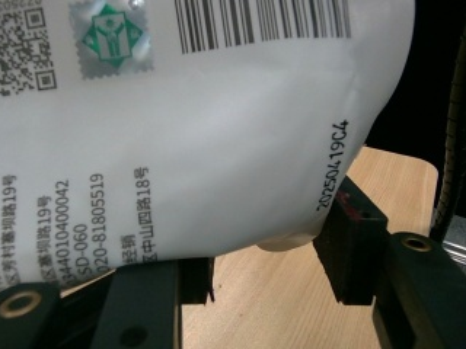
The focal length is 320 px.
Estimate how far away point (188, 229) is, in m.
0.06
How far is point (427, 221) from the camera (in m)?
0.27
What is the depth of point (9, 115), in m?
0.06
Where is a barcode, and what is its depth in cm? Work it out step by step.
Pixel: (219, 23)
Edges: (178, 26), (350, 26)
Size in pixels = 350 − 178 = 172 px
Actual size ≈ 3.4 cm
Distance = focal length × actual size / size in pixels = 320 × 3.4 / 172 = 6.3 cm
